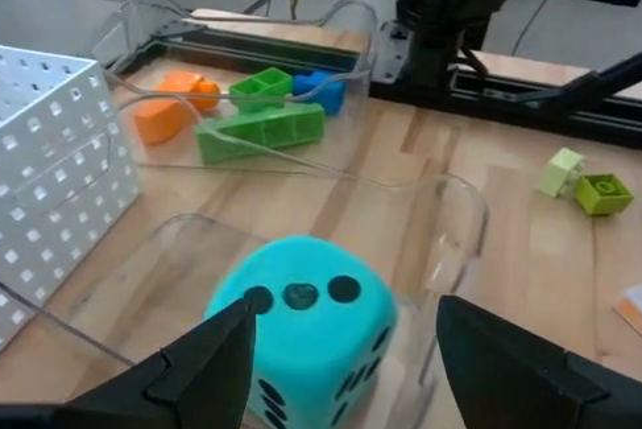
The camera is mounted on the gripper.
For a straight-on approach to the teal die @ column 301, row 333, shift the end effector fifteen millimetres to the left and fifty-three millimetres down.
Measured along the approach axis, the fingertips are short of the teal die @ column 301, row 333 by seventy-four millimetres.
